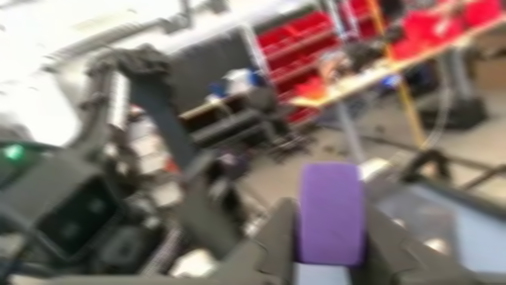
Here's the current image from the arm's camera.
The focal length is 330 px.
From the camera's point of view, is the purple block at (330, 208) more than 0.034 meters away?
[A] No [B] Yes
[B]
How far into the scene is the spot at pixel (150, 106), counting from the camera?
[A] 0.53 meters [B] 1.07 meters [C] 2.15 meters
[A]
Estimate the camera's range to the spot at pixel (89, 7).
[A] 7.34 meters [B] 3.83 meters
[B]
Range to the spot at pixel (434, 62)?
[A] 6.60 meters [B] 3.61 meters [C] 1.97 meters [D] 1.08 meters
[B]
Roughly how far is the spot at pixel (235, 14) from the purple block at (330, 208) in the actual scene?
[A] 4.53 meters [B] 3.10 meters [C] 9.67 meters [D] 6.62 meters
[A]
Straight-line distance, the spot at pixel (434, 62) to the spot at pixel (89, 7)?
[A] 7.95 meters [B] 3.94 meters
[B]
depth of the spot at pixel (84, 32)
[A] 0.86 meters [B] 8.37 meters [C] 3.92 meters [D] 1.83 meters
[C]
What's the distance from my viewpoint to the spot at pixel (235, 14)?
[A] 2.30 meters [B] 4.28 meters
[B]
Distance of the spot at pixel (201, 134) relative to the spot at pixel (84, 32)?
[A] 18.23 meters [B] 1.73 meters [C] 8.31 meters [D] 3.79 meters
[B]
